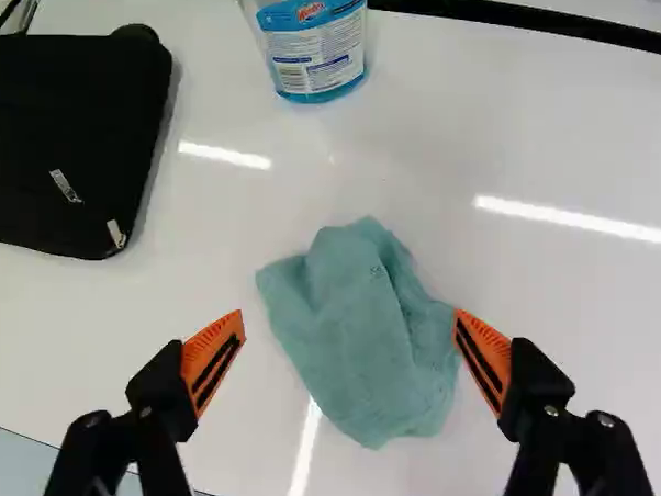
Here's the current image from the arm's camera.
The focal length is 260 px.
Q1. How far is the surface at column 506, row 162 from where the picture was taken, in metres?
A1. About 0.290 metres

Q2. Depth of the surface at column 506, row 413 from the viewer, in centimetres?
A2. About 11.0 centimetres

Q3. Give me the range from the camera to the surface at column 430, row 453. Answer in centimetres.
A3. About 25.7 centimetres

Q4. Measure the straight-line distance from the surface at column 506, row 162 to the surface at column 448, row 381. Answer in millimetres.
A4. About 246 millimetres

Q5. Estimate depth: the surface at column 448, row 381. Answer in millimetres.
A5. About 244 millimetres

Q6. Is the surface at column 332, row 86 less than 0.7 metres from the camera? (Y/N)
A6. Y

